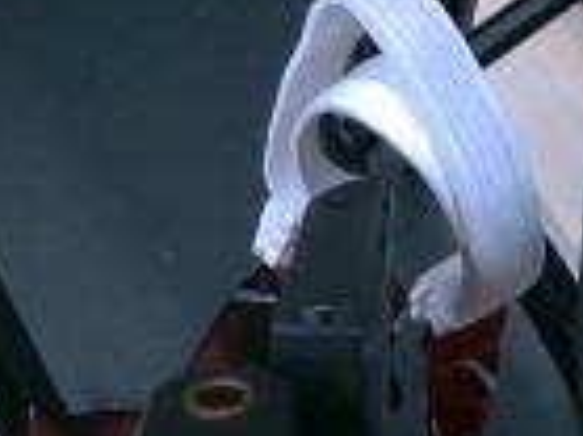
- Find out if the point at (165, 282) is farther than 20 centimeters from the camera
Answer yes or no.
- Yes
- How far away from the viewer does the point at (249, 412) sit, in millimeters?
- 69 millimeters
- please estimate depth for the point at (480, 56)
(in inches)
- 3.5 inches
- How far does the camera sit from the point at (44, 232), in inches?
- 11.8 inches
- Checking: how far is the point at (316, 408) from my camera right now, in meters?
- 0.074 meters
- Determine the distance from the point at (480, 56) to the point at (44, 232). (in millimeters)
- 231 millimeters
